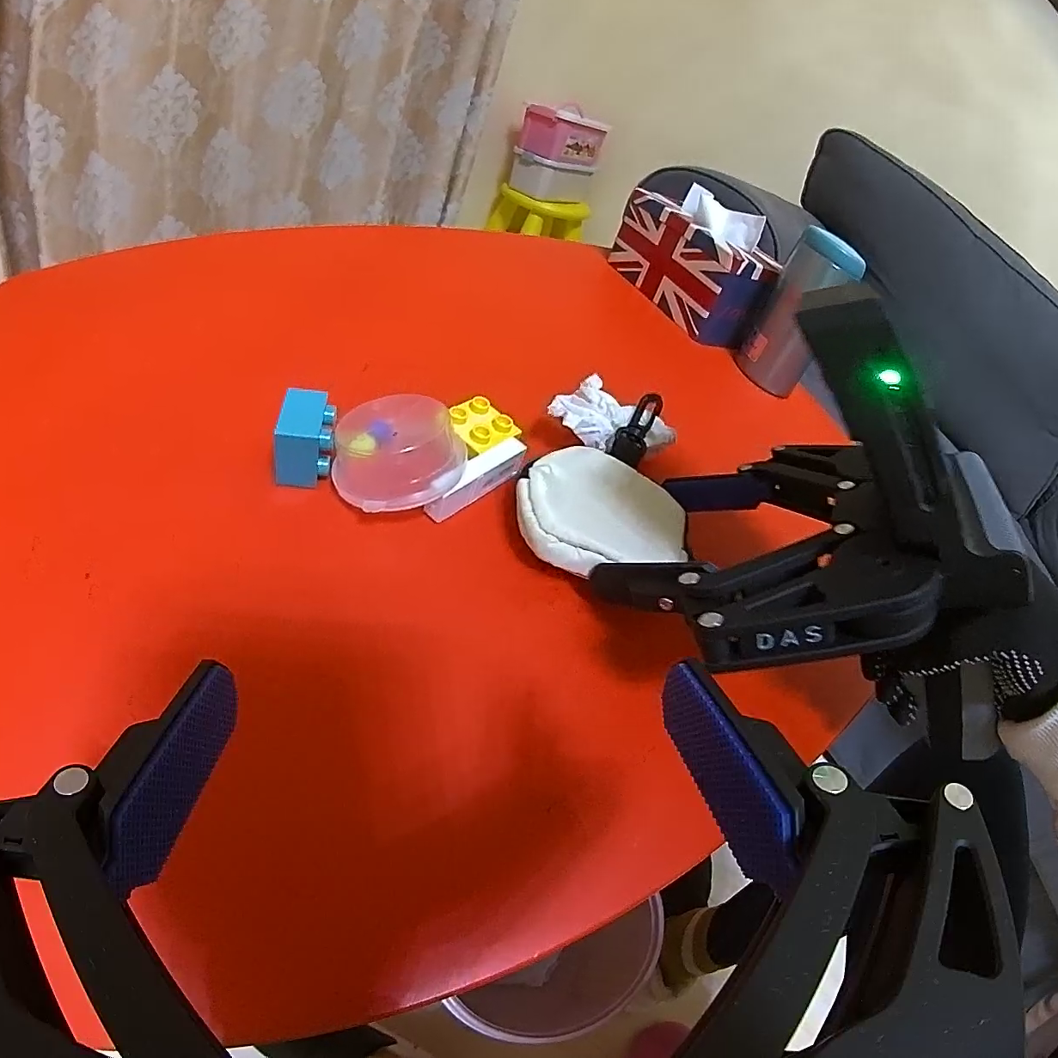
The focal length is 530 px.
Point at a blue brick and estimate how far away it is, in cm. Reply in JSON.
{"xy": [299, 449], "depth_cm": 21.2}
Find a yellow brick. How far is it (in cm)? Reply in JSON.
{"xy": [486, 423], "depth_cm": 25.5}
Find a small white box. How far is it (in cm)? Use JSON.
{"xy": [480, 483], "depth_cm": 23.7}
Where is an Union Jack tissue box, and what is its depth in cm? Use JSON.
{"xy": [690, 272], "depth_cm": 41.4}
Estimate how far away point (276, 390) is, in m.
0.27
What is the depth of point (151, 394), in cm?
24.8
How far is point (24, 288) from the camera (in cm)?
29.8
